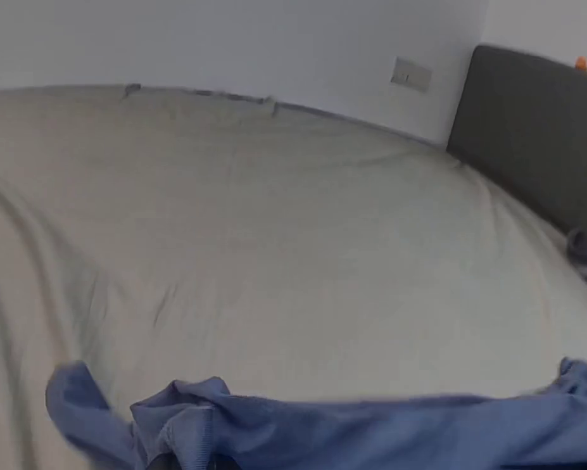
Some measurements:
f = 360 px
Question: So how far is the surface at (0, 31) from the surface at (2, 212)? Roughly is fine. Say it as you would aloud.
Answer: One hundred twenty centimetres.

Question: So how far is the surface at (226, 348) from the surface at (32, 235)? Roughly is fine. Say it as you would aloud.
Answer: Twenty-five centimetres.

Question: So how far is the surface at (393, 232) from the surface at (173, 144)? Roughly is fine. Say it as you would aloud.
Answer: Forty-three centimetres.

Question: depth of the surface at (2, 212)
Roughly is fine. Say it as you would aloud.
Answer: Thirty-four centimetres.

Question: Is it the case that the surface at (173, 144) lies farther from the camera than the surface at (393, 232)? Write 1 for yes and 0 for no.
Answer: 1

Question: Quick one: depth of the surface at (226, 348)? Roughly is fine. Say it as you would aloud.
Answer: Twenty-six centimetres.

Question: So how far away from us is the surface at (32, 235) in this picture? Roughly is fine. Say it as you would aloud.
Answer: Thirty-one centimetres.

